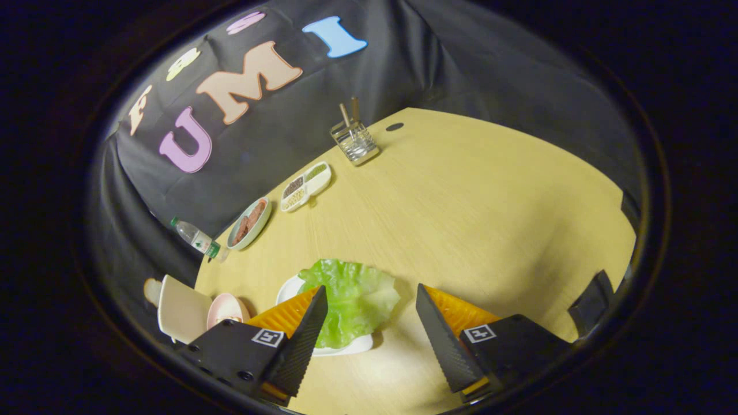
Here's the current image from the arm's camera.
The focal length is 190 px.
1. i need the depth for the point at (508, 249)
The distance between the camera and the point at (508, 249) comes out to 5.8in.
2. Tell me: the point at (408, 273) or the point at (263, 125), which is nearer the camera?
Between the point at (408, 273) and the point at (263, 125), the one closer to the camera is the point at (408, 273).
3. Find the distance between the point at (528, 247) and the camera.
The distance between the camera and the point at (528, 247) comes out to 5.3in.
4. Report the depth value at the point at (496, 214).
Looking through the camera, the point at (496, 214) is about 7.1in away.
